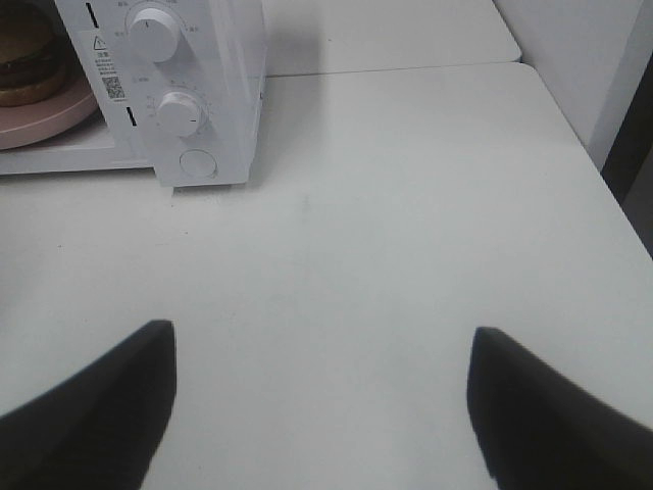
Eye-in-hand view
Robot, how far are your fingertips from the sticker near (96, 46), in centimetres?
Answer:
38.9
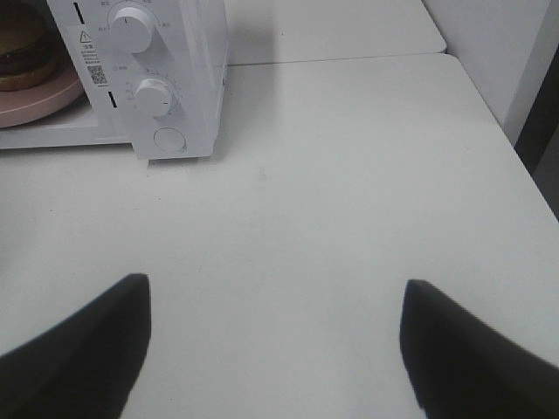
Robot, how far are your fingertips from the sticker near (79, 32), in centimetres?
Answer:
38.7
